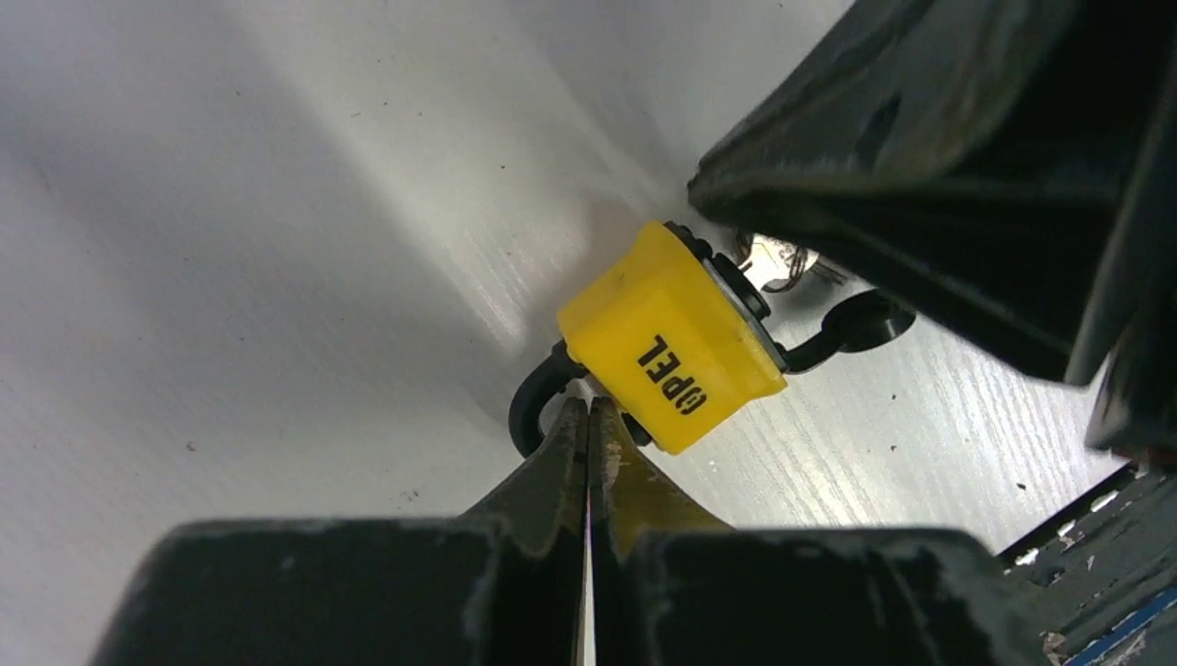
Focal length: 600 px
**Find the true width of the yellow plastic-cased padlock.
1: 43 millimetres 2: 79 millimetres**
1

